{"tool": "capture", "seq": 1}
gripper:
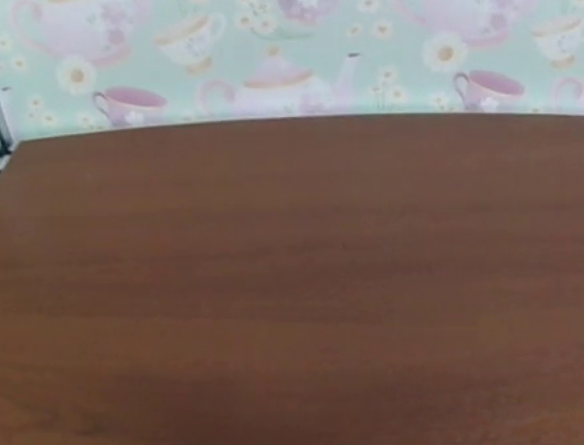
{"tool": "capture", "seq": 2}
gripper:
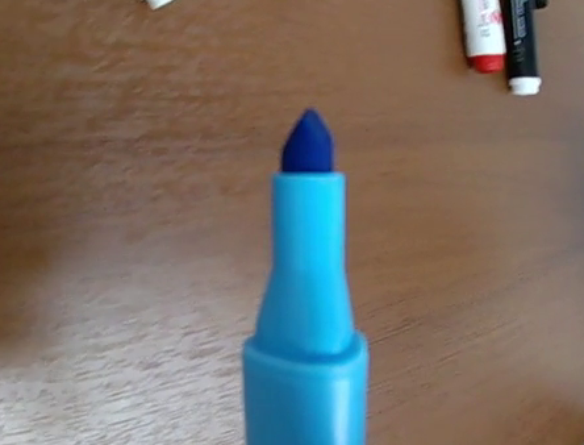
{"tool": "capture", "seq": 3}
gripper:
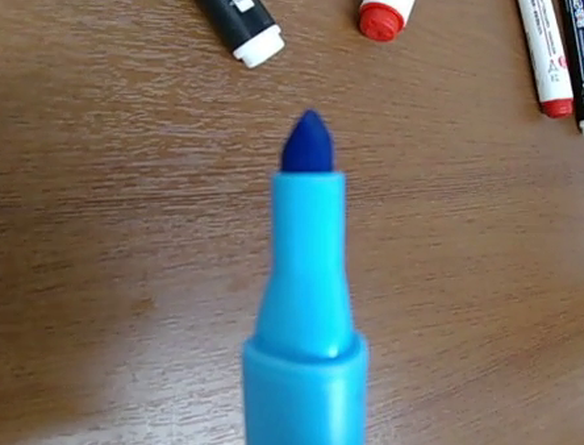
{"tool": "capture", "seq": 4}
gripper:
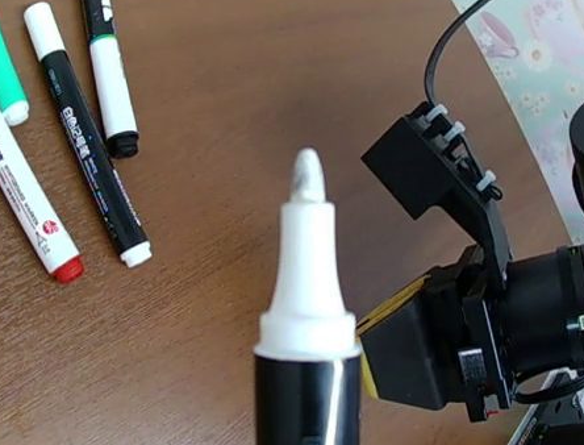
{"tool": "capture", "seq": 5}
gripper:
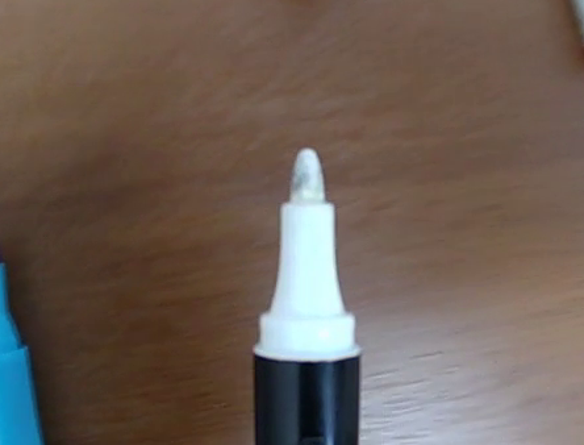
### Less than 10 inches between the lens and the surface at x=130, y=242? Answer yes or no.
yes

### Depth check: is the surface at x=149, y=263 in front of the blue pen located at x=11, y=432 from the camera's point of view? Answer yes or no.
no

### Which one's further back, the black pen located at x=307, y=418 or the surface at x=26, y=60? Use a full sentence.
Of the black pen located at x=307, y=418 and the surface at x=26, y=60, the one sitting further away is the surface at x=26, y=60.

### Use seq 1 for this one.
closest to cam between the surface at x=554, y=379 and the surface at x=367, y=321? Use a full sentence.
Comparing the surface at x=554, y=379 with the surface at x=367, y=321, the nearer to the camera is the surface at x=554, y=379.

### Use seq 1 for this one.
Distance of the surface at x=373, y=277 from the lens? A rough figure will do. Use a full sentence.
The estimated depth of the surface at x=373, y=277 from the camera is 12 inches.

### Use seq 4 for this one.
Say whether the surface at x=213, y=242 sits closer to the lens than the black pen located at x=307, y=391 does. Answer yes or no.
no

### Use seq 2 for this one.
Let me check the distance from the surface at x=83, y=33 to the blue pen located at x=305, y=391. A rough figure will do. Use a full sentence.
Taking depth into account, the surface at x=83, y=33 and the blue pen located at x=305, y=391 are 5 inches apart.

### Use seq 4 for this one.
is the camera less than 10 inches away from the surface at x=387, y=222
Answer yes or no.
no

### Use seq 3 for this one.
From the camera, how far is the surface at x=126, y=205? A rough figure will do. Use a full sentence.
Seen from the camera, the surface at x=126, y=205 lies at a depth of 6 inches.

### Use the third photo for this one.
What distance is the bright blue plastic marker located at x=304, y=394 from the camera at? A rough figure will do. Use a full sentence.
The bright blue plastic marker located at x=304, y=394 appears at a camera distance of 2 inches.

